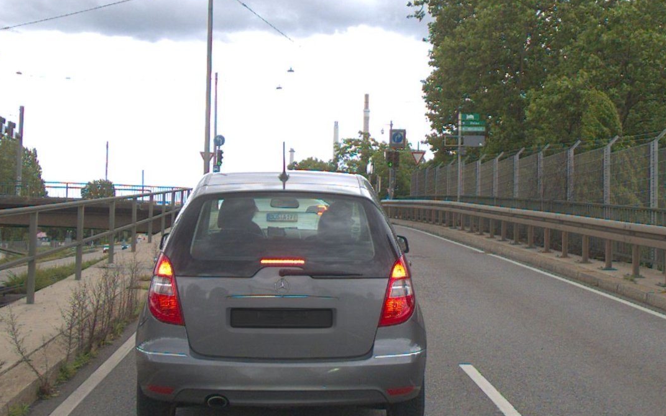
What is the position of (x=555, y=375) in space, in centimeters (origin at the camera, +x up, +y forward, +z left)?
(-132, 838, -185)

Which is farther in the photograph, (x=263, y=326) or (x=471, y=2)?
(x=471, y=2)

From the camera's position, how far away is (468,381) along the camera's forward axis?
790 centimetres

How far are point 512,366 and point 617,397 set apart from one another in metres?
1.34

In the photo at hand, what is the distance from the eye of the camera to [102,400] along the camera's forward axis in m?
7.03

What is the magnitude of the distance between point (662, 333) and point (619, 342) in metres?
0.89

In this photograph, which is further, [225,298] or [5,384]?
[5,384]

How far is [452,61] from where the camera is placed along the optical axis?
1432 inches

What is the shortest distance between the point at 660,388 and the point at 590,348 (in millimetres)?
1835

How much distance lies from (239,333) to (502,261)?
48.7 ft

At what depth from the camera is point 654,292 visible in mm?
13358

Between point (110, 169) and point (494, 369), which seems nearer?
point (494, 369)

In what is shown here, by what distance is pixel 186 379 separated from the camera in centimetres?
565

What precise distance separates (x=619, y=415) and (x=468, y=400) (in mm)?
1042

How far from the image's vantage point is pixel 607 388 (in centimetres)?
777

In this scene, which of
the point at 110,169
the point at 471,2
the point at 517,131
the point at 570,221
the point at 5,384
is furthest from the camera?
the point at 110,169

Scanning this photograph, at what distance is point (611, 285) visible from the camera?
1511cm

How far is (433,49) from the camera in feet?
143

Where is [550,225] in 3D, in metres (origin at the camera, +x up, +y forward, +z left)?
(-0.32, 20.47, -4.43)

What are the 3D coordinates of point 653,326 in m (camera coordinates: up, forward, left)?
(-1.25, 11.22, -3.56)

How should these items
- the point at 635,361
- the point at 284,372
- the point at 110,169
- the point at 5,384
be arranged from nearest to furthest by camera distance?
the point at 284,372 < the point at 5,384 < the point at 635,361 < the point at 110,169

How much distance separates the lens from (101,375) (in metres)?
7.89

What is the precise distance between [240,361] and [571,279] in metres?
11.6
